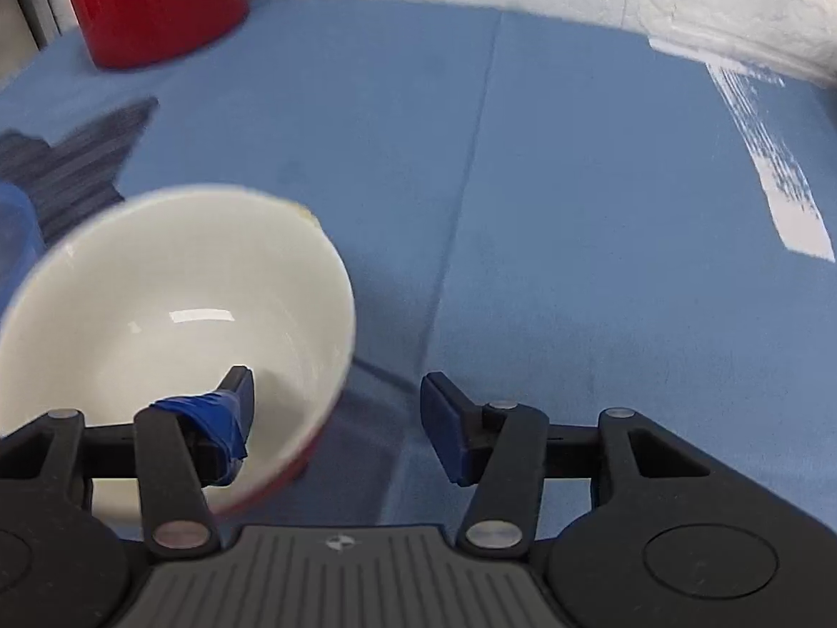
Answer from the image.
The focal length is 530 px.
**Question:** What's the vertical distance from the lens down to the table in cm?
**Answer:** approx. 16.2 centimeters

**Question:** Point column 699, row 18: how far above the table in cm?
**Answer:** approx. 2.2 centimeters

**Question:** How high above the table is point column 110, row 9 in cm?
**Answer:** approx. 4.6 centimeters

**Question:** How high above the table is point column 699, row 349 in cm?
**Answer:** approx. 0.0 centimeters

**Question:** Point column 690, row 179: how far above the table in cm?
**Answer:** approx. 0.0 centimeters

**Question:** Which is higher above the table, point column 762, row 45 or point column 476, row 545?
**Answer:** point column 476, row 545

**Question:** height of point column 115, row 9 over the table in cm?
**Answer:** approx. 4.6 centimeters

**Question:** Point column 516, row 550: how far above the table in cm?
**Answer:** approx. 9.7 centimeters

